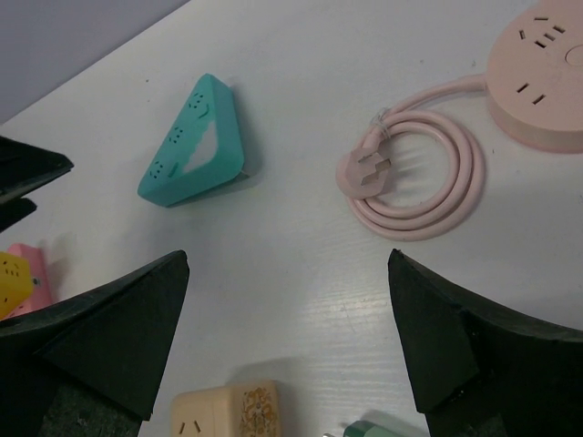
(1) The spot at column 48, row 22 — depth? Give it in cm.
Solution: 52.3
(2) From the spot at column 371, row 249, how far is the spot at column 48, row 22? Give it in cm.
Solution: 58.3
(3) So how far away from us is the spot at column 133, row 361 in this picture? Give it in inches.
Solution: 4.1
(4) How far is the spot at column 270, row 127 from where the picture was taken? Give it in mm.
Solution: 358
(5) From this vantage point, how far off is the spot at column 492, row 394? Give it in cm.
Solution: 6.8
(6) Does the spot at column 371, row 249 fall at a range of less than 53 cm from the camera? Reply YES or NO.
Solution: YES
